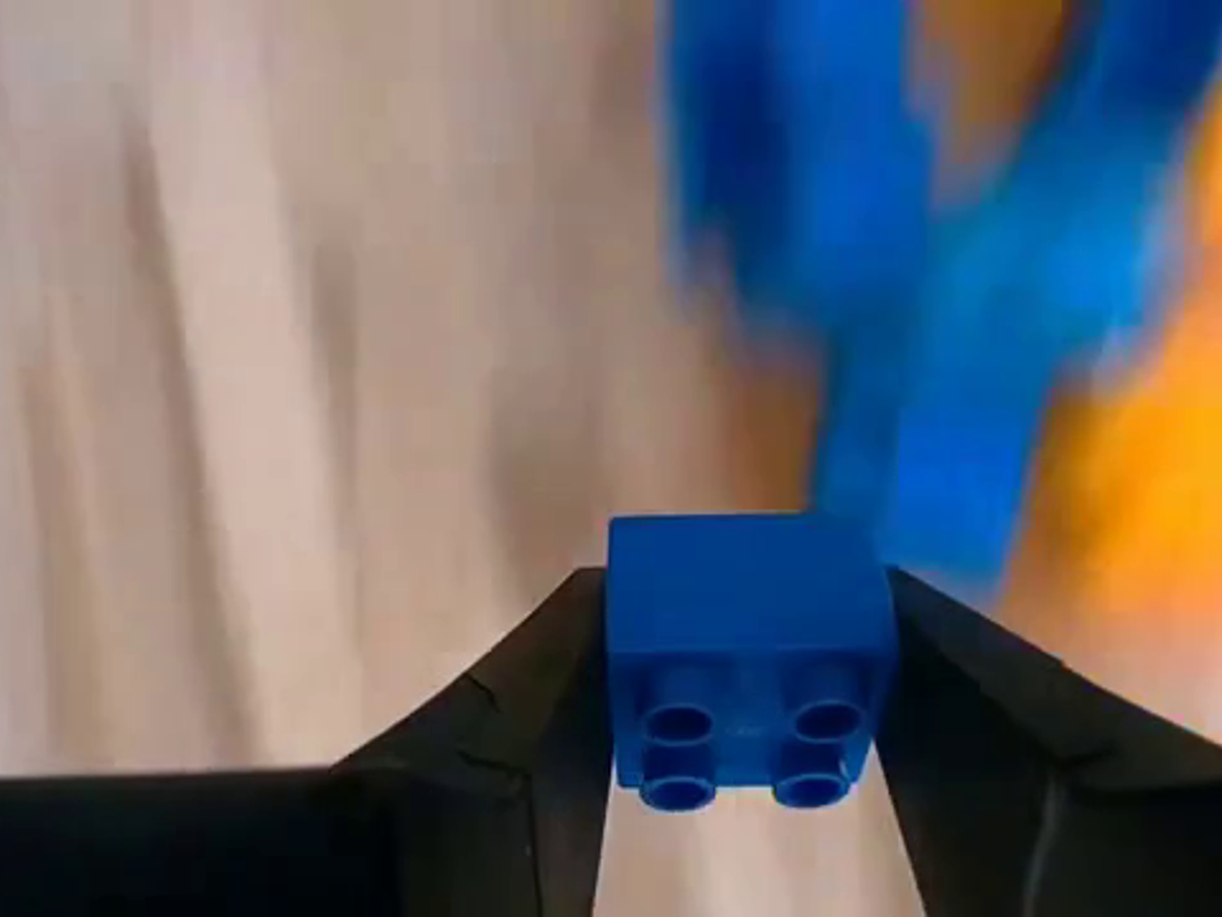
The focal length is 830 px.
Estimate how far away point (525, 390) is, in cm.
25.5
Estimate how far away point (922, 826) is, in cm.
8.5
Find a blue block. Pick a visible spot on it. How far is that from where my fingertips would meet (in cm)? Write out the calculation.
Where the fingertips would meet: at (752, 601), depth ≈ 10.9 cm
Blue block: at (747, 597), depth ≈ 8.9 cm
Ahead = object depth - fingertip depth = 8.9 - 10.9 = -2.0 cm
Right of the fingertips ≈ -0.2 cm
Down from the fingertips ≈ -0.4 cm
Distance = √(ahead² + right² + down²) = √((-2.0)² + (-0.2)² + (-0.4)²) = 2.0 cm
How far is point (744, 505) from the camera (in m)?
0.256
